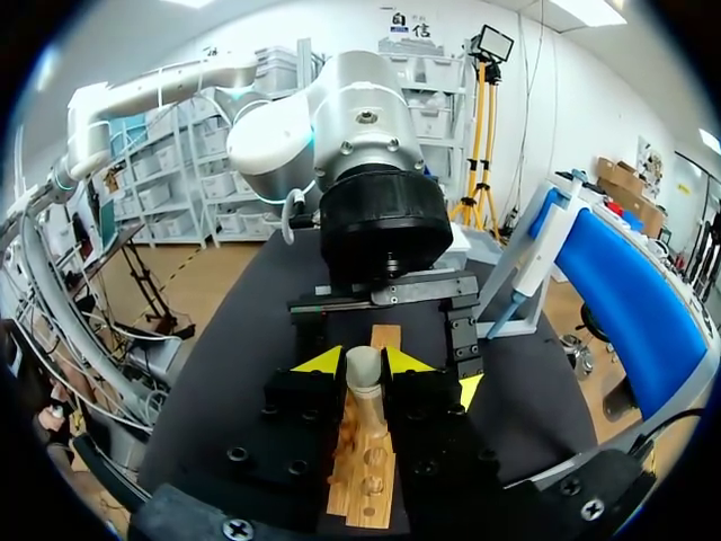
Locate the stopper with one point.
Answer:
[363,367]

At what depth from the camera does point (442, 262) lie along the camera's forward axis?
1.695ft

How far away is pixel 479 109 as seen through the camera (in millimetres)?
1194

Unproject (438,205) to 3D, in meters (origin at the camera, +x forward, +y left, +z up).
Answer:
(0.104, -0.034, 0.027)

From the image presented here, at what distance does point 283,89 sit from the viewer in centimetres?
141.7

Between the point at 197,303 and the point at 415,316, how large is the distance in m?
1.78

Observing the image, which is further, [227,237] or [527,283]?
[227,237]

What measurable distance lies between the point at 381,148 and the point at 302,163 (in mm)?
119

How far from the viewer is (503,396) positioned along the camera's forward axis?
26.8cm

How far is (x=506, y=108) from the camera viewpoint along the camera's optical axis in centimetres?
163.7

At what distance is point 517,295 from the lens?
22.1cm

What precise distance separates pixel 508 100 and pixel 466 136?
3.157ft

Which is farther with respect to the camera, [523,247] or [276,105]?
[523,247]

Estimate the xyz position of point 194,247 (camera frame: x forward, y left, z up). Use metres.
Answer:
(2.223, 1.968, 0.187)

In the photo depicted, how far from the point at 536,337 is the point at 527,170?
2423mm

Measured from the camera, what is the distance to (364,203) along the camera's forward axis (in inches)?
3.81

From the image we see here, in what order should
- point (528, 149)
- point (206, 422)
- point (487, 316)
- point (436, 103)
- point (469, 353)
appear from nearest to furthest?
point (469, 353) < point (206, 422) < point (487, 316) < point (436, 103) < point (528, 149)

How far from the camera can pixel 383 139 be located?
15.6 cm
